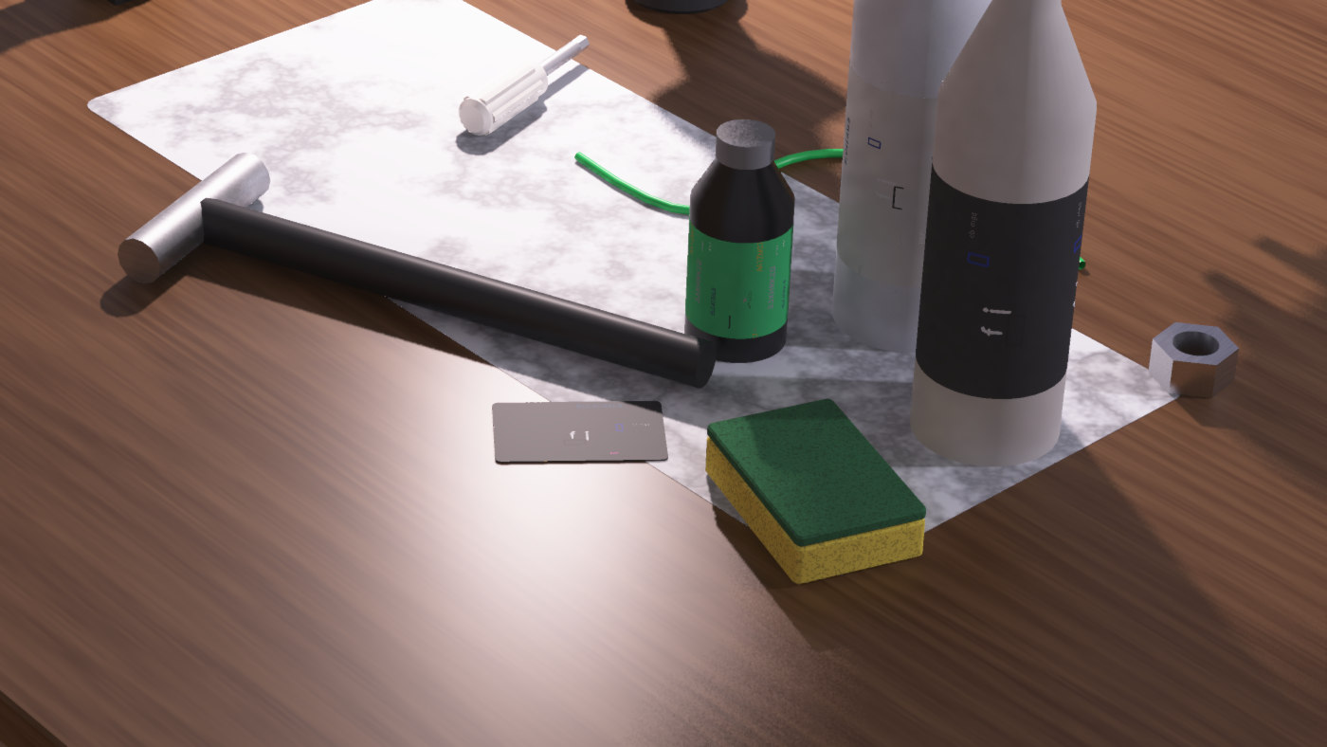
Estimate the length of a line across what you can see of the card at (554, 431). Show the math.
True span ~ 8.5 cm
Opposite edges: (494, 432), (664, 430)
Span in pixels = sqrt((664 - 494)**2 + (432 - 430)**2) = 170 px
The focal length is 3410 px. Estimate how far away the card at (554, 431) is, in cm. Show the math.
Depth = focal length * true span / span in pixels = 3410 * 8.5 / 170 = 170.5 cm
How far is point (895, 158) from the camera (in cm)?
172.9
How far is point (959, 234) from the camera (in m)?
1.638
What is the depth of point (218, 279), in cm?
182.7
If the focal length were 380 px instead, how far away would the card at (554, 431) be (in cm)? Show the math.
Depth = focal length * true span / span in pixels = 380 * 8.5 / 170 = 19.0 cm
